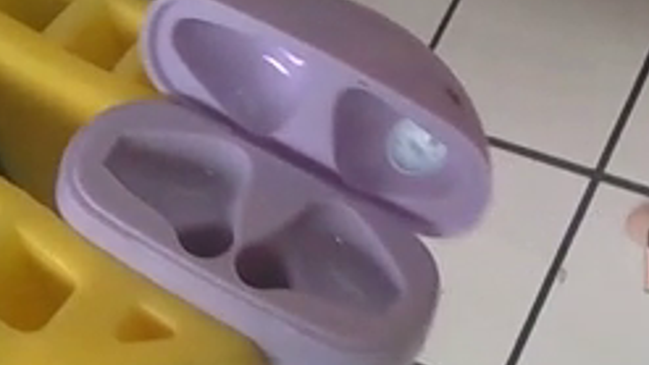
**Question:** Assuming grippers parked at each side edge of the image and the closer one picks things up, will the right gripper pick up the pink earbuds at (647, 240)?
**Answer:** yes

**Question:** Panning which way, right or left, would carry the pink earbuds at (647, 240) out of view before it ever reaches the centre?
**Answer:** left

